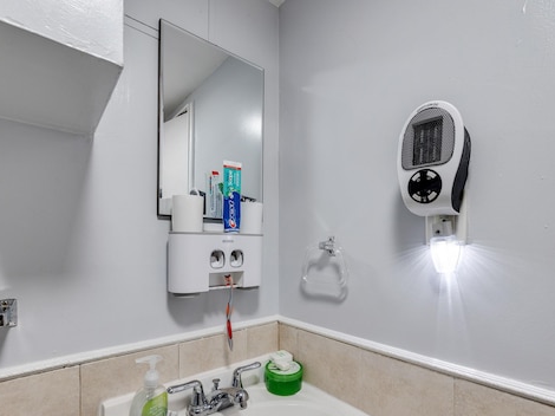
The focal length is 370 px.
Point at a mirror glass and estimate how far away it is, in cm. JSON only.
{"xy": [207, 119], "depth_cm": 103.5}
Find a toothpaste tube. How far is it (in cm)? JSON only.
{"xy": [232, 196], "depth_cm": 103.1}
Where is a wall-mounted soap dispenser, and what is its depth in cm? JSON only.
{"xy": [213, 261], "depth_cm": 98.7}
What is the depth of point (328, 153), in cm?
105.0
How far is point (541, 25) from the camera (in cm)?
68.2
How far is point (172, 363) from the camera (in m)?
0.972
